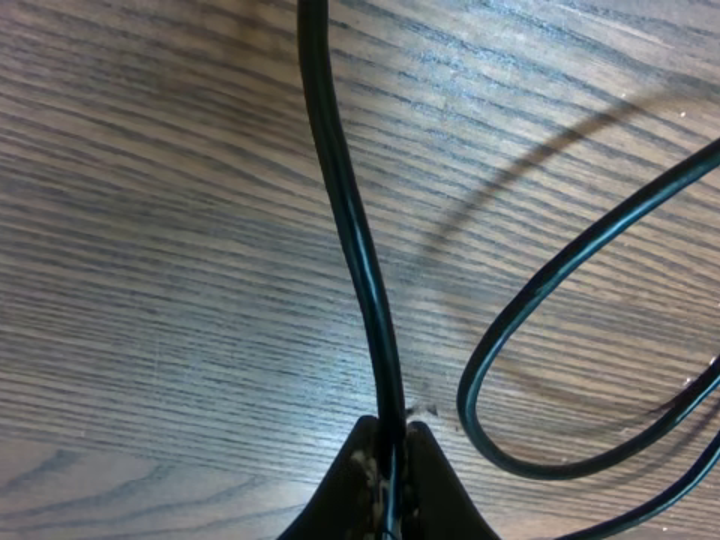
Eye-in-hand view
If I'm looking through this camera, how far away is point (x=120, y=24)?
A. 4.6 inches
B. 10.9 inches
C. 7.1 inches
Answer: A
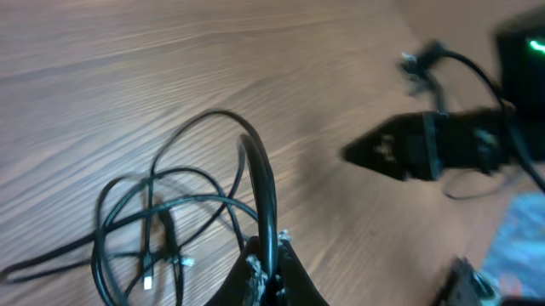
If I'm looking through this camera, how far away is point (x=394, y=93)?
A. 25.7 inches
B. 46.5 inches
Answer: A
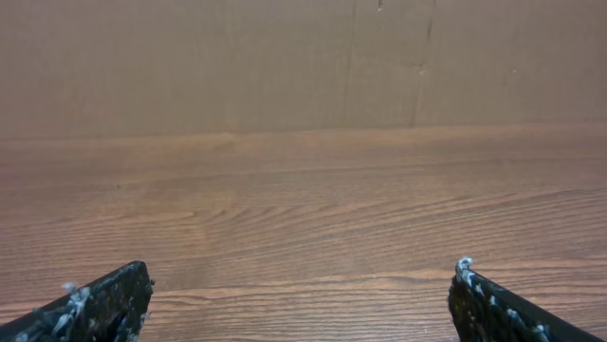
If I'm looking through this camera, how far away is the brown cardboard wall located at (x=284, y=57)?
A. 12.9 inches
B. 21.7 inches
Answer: B
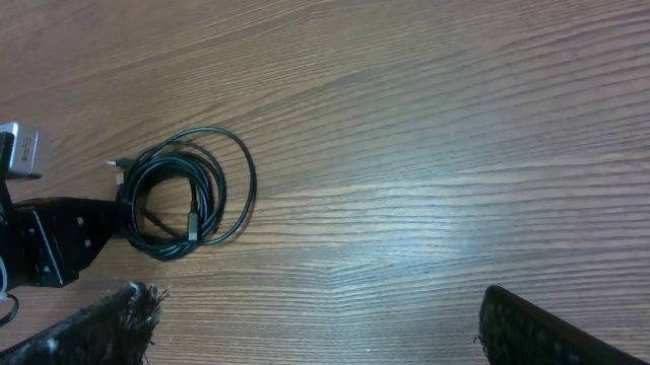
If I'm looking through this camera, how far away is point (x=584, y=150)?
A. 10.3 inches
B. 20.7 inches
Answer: A
